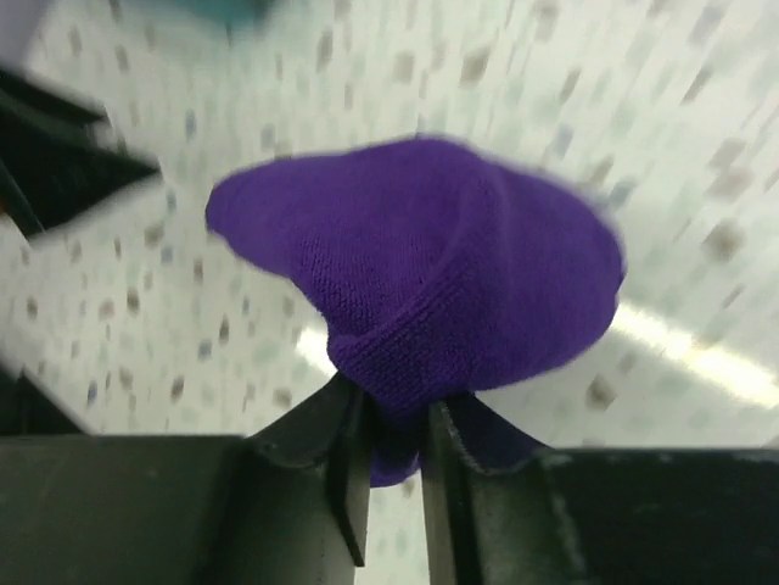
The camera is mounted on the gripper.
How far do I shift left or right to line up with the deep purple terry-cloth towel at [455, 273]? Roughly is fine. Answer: Approximately 15 millimeters to the right.
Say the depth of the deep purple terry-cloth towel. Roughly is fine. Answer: 111 millimeters, roughly.
